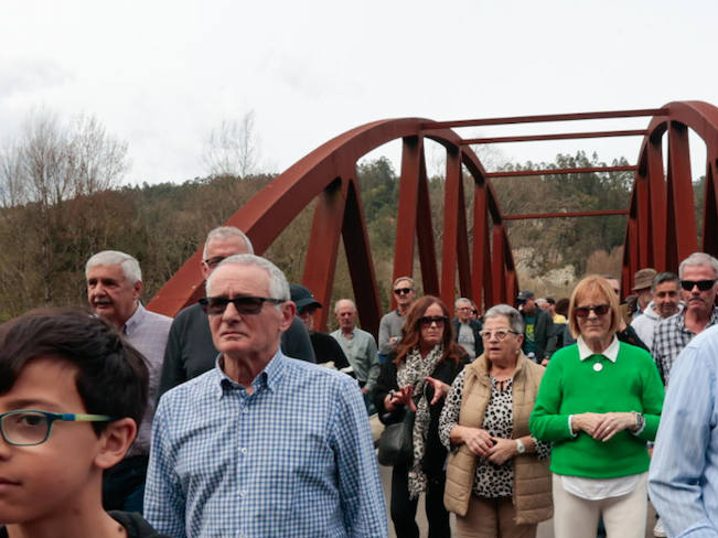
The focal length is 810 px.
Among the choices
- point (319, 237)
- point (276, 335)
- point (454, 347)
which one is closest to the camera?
point (276, 335)

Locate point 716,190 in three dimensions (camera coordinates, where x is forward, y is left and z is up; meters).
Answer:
(7.56, -3.43, 0.77)

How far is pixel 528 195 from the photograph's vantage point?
4894 cm

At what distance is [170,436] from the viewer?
2.10 m

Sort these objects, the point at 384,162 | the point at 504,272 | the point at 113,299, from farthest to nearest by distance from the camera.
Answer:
the point at 384,162 → the point at 504,272 → the point at 113,299

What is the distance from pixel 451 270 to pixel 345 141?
5.07m

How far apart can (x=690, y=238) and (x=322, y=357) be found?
8091 mm

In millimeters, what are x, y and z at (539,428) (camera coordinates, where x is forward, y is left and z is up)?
(3343, -767, -674)

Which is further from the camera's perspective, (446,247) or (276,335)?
(446,247)

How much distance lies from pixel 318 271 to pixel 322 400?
5.31m

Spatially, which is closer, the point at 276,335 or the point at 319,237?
the point at 276,335

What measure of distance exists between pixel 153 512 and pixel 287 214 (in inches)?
179

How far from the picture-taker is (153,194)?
215ft

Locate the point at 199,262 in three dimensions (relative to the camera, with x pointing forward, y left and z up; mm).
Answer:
(4954, 909, 21)

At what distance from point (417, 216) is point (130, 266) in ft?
27.3

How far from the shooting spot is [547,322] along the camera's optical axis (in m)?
9.72

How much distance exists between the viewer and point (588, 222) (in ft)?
228

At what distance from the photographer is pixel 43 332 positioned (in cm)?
121

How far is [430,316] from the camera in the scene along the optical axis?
4651 millimetres

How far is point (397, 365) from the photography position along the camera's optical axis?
470cm

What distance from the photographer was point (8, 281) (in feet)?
105

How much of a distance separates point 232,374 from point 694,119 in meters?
7.85

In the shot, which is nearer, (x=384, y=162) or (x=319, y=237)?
(x=319, y=237)
